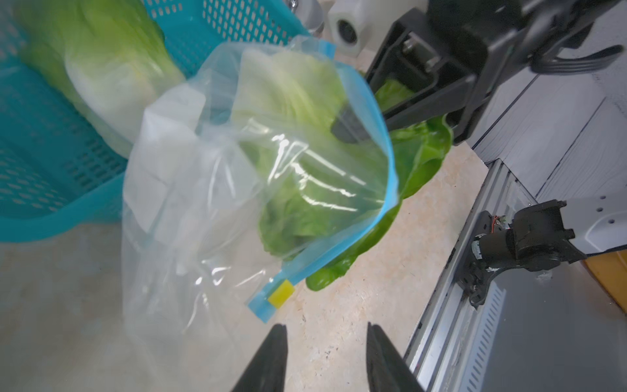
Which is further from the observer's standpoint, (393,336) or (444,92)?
(393,336)

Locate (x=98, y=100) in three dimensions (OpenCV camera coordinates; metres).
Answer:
(-0.194, -0.087, 0.192)

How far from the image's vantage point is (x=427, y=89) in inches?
4.74

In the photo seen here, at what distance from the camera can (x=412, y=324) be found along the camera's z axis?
1.090 feet

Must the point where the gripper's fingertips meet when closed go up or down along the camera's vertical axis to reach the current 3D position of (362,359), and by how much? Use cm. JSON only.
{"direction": "down", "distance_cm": 13.4}

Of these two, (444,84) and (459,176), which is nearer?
(444,84)

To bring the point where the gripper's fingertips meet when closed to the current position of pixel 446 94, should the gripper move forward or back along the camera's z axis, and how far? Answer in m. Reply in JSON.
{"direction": "forward", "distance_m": 0.021}

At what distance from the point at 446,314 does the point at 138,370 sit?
0.408 meters

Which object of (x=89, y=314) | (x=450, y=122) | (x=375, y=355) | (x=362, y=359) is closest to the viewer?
(x=375, y=355)

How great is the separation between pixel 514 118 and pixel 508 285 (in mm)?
377

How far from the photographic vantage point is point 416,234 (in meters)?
0.398

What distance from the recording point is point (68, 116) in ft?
0.784

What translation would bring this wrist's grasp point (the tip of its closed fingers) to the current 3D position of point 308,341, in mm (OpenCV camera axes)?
(-16, 102, 172)

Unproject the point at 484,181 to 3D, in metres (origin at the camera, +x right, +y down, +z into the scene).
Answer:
(0.406, -0.061, 0.546)

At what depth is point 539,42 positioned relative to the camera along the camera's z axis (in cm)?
12.4

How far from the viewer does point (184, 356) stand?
218mm

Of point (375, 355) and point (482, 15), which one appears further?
point (482, 15)

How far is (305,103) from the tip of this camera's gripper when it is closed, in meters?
0.101

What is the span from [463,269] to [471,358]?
0.432ft

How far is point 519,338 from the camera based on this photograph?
0.404m

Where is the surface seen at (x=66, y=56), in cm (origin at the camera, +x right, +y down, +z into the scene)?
(-21.8, -12.2, 18.9)

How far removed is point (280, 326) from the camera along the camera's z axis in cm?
8.7

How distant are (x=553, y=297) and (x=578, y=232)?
29.9 centimetres

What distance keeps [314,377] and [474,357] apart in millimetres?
274

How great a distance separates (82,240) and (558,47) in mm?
401

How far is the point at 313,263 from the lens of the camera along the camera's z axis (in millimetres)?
108

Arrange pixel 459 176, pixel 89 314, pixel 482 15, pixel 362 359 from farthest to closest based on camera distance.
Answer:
pixel 459 176 → pixel 362 359 → pixel 89 314 → pixel 482 15
